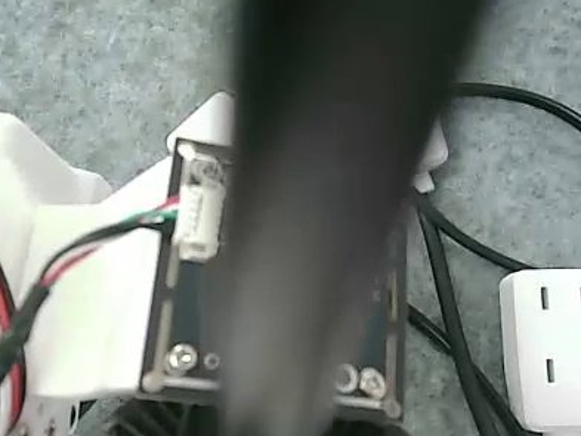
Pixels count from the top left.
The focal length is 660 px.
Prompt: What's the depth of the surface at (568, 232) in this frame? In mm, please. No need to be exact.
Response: 239

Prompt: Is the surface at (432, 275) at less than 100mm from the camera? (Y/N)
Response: N

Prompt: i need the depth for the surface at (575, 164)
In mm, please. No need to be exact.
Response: 248

